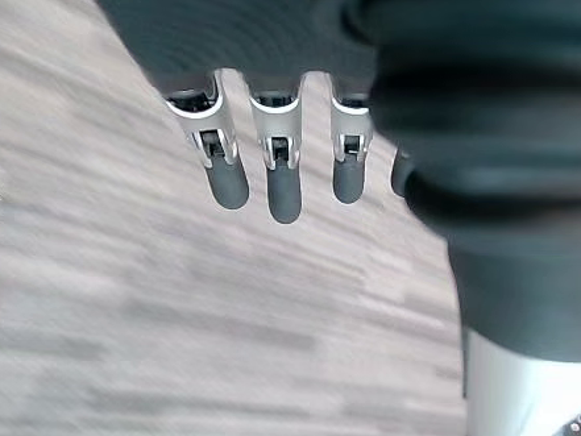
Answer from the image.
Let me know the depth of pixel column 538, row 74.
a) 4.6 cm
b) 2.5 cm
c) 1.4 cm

a) 4.6 cm

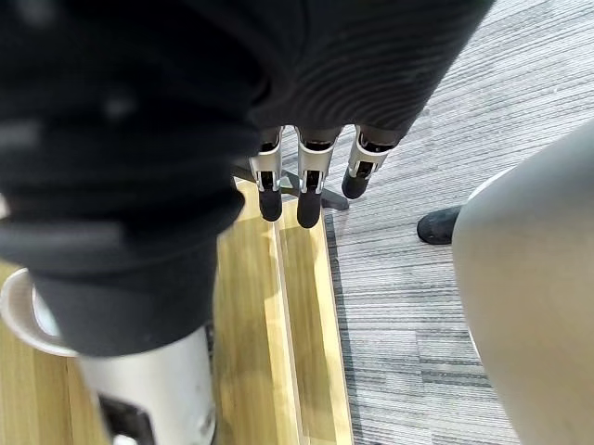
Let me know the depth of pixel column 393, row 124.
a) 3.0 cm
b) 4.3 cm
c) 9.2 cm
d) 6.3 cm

c) 9.2 cm

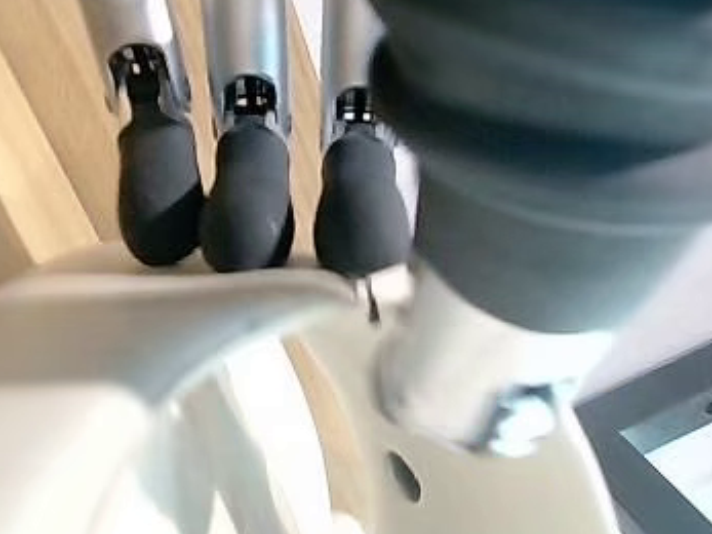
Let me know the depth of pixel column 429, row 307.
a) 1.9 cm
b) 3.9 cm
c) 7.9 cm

c) 7.9 cm

